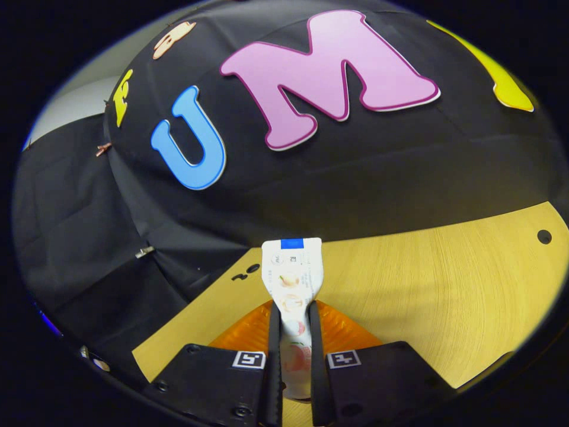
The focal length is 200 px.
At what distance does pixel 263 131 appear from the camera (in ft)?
1.19

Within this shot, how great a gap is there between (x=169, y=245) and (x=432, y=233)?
3.200 feet

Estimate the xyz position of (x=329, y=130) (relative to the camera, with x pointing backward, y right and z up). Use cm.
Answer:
(-31.5, 8.1, 17.5)

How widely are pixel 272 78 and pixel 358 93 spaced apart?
162mm

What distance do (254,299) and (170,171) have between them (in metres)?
0.53

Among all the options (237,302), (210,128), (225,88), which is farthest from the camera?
(237,302)

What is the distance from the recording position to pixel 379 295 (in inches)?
11.31

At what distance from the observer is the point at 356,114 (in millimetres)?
274

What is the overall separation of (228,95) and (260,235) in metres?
0.49

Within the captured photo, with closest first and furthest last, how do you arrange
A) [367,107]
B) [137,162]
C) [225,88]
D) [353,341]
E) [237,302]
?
[353,341], [367,107], [225,88], [237,302], [137,162]

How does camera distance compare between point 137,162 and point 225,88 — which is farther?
point 137,162

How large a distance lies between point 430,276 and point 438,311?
0.299ft

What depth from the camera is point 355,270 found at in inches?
15.27

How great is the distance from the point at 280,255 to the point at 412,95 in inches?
13.45

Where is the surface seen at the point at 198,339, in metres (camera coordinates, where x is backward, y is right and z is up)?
(-0.341, -0.219, -0.352)

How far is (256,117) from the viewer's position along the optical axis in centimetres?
34.6

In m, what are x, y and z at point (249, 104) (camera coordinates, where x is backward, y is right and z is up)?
(-0.331, -0.075, 0.256)

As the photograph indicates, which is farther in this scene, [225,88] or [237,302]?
[237,302]

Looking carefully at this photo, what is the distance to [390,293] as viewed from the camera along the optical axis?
276 millimetres

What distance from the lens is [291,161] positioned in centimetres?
39.2

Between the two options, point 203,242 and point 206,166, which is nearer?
point 206,166

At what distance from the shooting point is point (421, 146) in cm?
25.6

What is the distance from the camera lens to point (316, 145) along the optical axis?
34.5 cm
